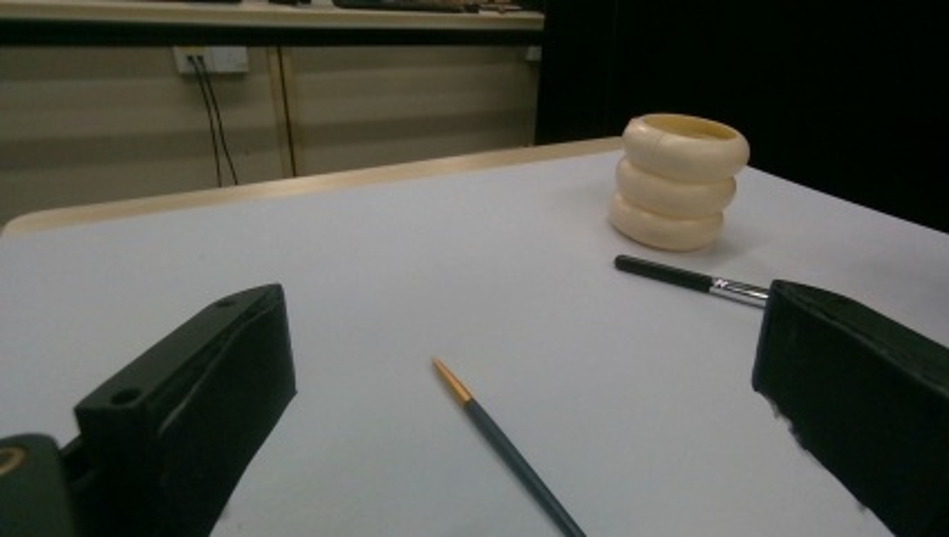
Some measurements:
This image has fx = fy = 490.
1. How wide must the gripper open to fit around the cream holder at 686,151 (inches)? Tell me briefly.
Maybe 3.8 inches.
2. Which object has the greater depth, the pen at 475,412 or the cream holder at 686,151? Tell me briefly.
My answer is the cream holder.
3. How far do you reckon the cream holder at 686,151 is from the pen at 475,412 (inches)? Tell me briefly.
Around 10.5 inches.
